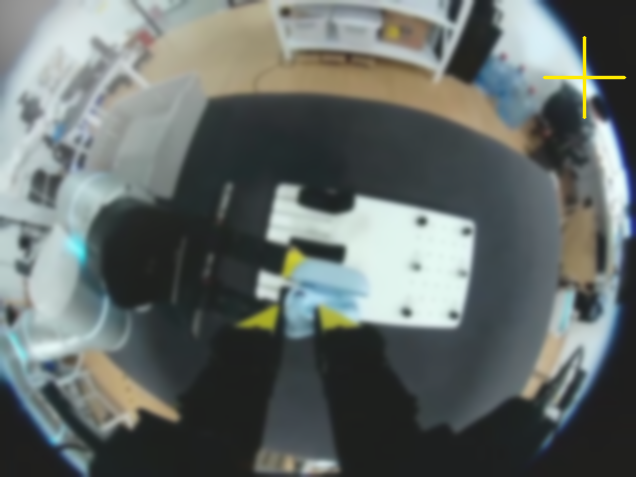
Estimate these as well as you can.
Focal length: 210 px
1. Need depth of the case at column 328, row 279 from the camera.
4.6 in
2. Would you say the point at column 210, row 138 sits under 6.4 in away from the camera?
no
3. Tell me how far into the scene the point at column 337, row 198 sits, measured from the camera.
9.4 in
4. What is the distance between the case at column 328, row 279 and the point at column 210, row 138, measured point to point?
12.8 in
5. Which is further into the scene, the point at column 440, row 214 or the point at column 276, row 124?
the point at column 276, row 124
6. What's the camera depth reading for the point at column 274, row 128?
11.8 in
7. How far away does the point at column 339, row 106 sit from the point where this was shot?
11.6 in
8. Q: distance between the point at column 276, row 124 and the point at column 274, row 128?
0.3 in
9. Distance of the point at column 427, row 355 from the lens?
9.0 in
